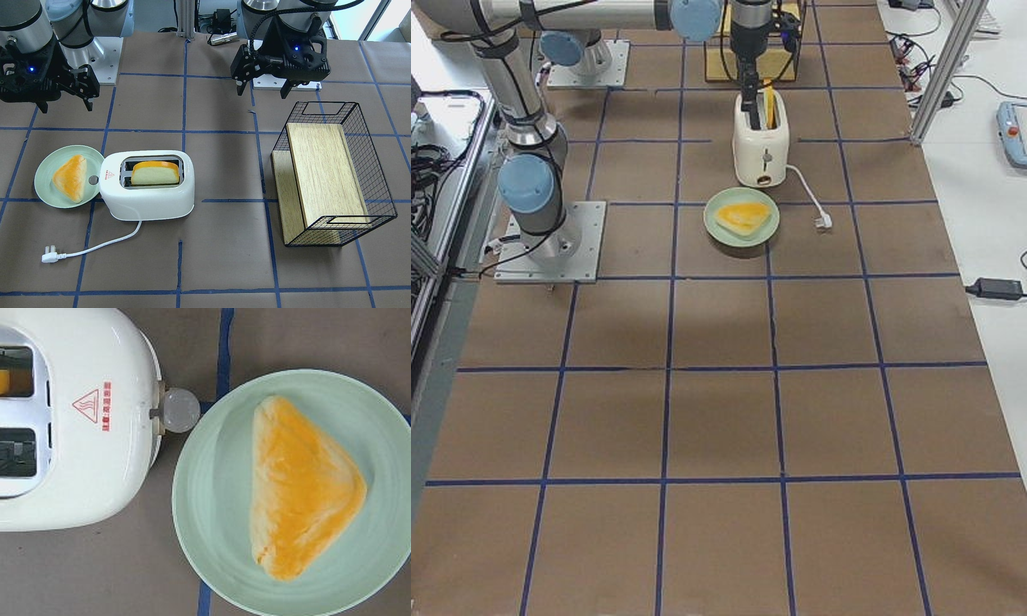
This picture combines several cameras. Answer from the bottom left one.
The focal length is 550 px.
The width of the small round grey knob seen at <180, 411> is 2 centimetres.
